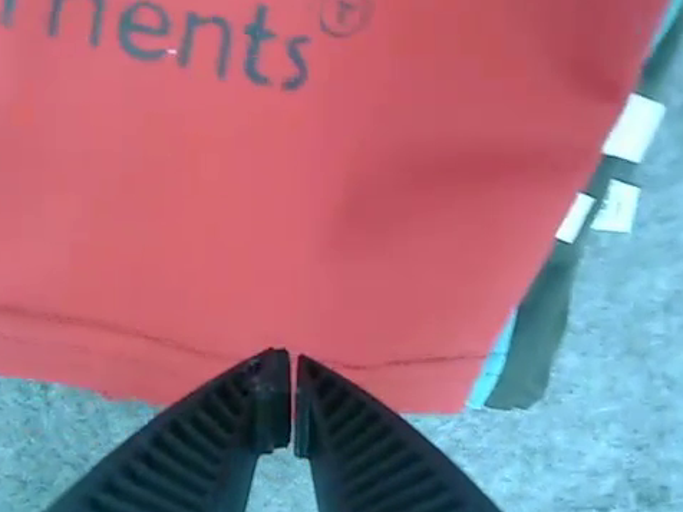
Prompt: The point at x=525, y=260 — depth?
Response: about 184 millimetres

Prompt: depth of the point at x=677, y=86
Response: about 203 millimetres

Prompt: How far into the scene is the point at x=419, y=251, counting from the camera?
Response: about 171 millimetres

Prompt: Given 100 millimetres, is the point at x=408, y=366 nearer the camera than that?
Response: no

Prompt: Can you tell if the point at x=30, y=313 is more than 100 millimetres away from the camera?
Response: yes

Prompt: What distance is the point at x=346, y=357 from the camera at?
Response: about 175 millimetres

